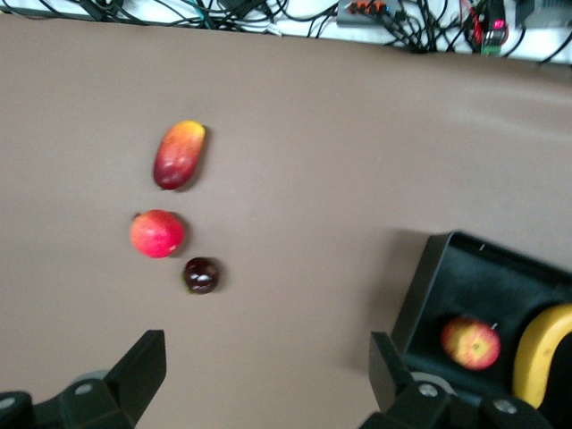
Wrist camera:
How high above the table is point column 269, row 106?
Approx. 0.0cm
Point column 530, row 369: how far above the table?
Approx. 4.3cm
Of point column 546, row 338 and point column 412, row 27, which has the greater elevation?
Point column 546, row 338
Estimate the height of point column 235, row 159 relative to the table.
Approx. 0.0cm
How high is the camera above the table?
Approx. 58.6cm
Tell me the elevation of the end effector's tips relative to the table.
Approx. 42.3cm
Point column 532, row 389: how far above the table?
Approx. 4.4cm
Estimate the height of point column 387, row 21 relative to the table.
Approx. 3.5cm
